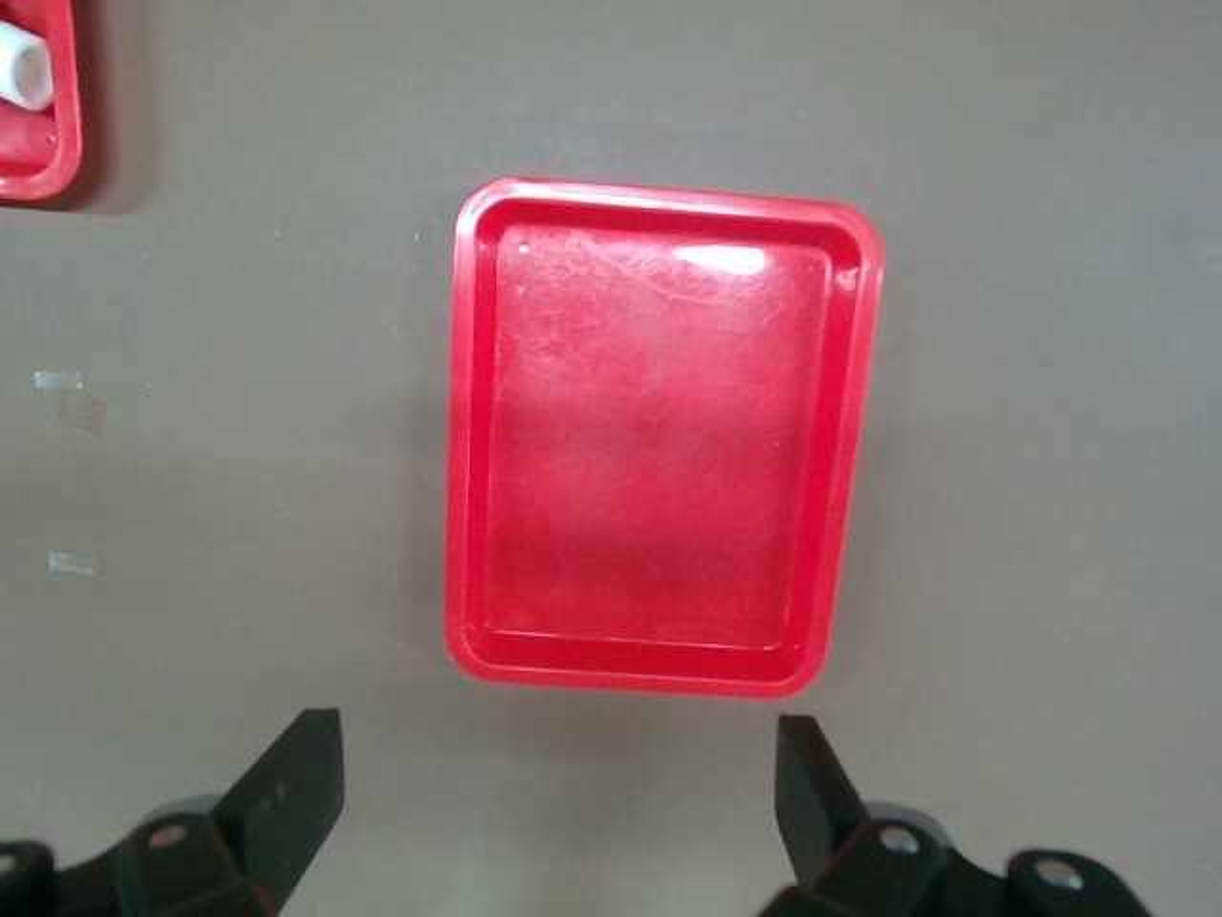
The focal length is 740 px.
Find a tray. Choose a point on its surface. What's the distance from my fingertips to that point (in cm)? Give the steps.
Where the fingertips would meet: at (567, 730), depth ≈ 16.4 cm
Tray: at (659, 367), depth ≈ 49.6 cm
Forward = object depth - fingertip depth = 49.6 - 16.4 = 33.2 cm
Right of the fingertips ≈ 4.0 cm
Down from the fingertips ≈ -12.3 cm
Distance = sqrt(forward^2 + right^2 + down^2) = sqrt(33.2^2 + 4.0^2 + (-12.3)^2) = 35.6 cm
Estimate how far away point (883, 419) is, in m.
0.506
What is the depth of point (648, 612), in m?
0.533
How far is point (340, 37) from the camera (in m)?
0.454
